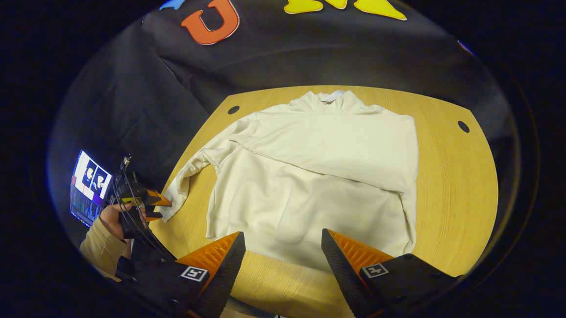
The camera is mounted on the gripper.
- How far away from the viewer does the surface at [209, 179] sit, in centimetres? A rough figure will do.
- 42cm.
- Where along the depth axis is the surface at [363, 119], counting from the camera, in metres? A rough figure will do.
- 0.36m.
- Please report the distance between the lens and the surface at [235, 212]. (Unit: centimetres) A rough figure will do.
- 30cm.
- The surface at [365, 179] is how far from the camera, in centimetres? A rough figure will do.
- 26cm.
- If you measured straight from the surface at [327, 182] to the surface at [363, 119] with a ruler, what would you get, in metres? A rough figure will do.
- 0.22m.
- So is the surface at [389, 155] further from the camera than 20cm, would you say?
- Yes.
